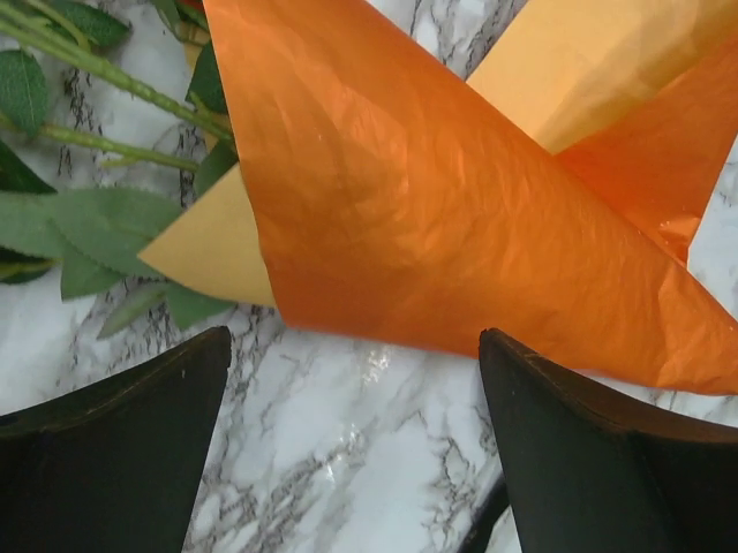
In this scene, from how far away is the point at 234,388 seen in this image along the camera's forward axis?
0.748 feet

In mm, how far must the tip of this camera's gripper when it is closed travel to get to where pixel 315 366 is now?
95

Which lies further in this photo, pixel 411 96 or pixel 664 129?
pixel 664 129

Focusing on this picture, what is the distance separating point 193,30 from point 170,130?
0.046 metres

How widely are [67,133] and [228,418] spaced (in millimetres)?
148

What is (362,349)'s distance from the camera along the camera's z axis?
9.59 inches

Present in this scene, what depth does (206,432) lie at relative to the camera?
0.129 m

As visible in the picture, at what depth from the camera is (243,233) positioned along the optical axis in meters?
0.170

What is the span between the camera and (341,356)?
9.48 inches

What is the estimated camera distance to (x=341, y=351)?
9.47 inches

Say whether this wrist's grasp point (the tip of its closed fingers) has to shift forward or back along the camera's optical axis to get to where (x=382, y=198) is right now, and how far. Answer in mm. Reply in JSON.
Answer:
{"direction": "forward", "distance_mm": 27}

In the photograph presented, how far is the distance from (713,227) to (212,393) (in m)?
0.328

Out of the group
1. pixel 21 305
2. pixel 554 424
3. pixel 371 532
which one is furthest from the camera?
pixel 371 532

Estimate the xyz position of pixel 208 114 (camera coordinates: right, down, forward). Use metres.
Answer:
(-0.066, -0.067, 0.180)

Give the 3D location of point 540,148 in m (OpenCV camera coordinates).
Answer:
(0.076, -0.061, 0.203)

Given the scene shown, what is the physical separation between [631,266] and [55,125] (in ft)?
0.880

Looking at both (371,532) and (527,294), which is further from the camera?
(371,532)

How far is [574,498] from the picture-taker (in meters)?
0.081

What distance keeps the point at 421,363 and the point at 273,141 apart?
149 mm

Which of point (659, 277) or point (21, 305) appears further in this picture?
point (659, 277)

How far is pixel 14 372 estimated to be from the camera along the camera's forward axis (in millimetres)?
202

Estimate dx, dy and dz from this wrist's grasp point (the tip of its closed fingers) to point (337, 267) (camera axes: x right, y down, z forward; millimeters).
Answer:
(-8, -25, 36)

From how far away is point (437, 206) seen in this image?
18.1cm

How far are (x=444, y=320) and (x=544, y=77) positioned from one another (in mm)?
144

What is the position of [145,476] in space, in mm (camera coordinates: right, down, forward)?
(-48, 41, 94)

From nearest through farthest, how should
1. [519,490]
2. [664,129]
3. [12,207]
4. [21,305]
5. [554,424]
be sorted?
1. [554,424]
2. [519,490]
3. [12,207]
4. [21,305]
5. [664,129]

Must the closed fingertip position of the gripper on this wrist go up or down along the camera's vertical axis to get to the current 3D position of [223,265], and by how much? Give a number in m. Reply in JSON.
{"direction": "up", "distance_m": 0.025}
